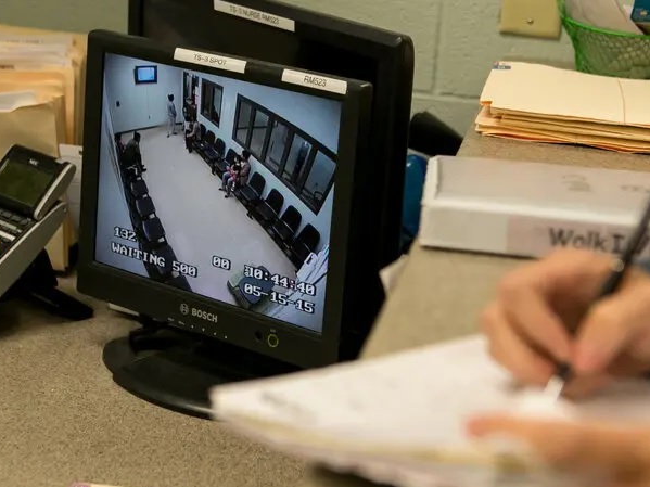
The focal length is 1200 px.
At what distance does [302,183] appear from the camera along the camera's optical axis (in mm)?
1293

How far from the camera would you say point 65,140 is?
1703mm

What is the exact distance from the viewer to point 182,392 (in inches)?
55.0

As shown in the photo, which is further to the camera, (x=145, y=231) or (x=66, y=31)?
(x=66, y=31)

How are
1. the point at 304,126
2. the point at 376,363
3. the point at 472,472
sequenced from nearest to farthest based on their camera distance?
the point at 472,472 → the point at 376,363 → the point at 304,126

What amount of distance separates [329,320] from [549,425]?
757 millimetres

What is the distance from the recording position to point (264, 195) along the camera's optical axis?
1328 millimetres

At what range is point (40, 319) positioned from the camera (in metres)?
1.61

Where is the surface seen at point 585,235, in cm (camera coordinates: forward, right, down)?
(91, 19, -1)

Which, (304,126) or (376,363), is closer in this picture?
(376,363)

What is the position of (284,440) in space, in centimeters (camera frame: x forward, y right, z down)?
(62, -2, 10)

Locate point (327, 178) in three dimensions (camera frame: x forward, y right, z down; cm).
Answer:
(127, 0, -7)

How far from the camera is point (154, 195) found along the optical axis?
1.42m

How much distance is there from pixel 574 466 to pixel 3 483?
83cm

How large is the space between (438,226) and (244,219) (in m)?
0.45

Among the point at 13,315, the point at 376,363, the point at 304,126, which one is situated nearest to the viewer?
the point at 376,363

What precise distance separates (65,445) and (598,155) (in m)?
0.65

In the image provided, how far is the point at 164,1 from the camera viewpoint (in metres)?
1.53

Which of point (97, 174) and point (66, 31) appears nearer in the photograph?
point (97, 174)

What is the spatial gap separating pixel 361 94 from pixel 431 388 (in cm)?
60

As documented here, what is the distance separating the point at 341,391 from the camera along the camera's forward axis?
660 mm

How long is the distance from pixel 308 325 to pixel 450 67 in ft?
2.31

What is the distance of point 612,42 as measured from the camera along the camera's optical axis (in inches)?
59.0
